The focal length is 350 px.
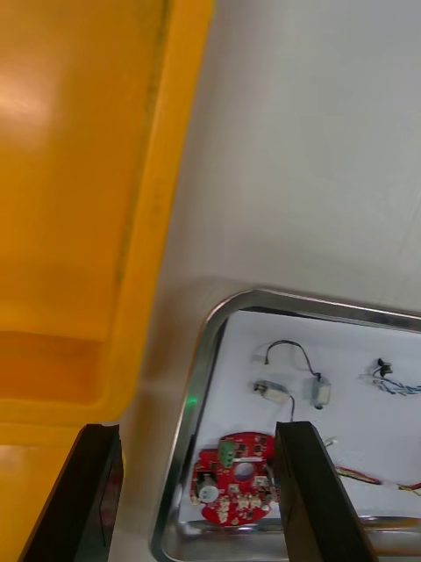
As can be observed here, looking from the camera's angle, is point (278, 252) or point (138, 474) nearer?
point (278, 252)

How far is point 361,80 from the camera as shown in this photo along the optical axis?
0.757ft

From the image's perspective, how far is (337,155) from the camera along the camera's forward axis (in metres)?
0.24

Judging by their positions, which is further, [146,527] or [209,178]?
[146,527]

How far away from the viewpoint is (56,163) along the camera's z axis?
212mm

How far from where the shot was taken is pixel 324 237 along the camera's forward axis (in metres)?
0.26

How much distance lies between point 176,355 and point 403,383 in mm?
212

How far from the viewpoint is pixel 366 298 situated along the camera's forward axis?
0.28m

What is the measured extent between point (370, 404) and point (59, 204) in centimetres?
30.9

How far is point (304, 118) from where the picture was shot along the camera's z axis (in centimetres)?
23.2

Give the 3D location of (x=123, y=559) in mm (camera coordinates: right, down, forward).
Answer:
(-73, 267, 317)

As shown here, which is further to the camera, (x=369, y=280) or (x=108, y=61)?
(x=369, y=280)

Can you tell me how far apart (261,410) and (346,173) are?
0.660 ft

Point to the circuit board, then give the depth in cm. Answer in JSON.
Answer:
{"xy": [232, 464], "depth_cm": 29.4}

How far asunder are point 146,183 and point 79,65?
0.10 metres

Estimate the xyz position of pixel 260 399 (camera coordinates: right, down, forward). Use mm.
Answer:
(49, 107, 288)

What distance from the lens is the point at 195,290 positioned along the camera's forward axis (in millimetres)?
254

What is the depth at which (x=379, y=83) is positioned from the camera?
0.23 metres
